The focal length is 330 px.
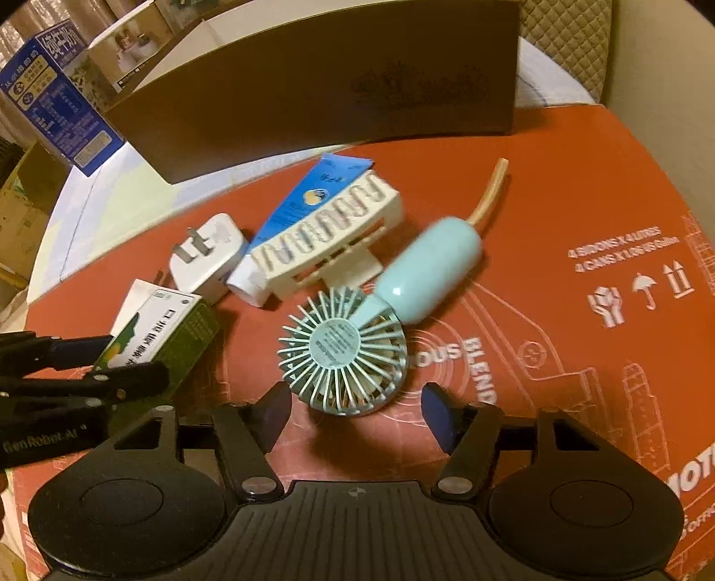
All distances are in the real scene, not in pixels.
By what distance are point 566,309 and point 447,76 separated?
0.169m

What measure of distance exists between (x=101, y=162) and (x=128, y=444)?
0.558 m

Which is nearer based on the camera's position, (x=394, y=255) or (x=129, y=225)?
(x=394, y=255)

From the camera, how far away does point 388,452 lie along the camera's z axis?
16.1cm

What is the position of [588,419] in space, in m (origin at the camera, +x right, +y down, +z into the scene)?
(0.123, 0.058, 0.139)

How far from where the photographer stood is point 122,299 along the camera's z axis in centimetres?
25.7

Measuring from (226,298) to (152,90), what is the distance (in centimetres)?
18.3

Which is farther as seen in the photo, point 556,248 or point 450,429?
point 556,248

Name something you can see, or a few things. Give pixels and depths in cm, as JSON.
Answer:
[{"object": "pale blue handheld fan", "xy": [344, 352], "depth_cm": 14.1}]

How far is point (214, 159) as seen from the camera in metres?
0.268

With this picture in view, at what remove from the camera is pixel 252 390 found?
19.2cm

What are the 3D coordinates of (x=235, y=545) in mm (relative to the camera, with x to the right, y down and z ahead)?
(-19, 37, 40)

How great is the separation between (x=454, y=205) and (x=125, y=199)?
0.372m

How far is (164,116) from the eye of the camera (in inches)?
8.32

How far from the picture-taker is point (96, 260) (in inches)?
11.64

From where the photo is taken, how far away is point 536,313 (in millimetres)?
169

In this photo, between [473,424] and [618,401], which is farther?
[618,401]

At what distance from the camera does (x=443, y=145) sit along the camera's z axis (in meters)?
0.233
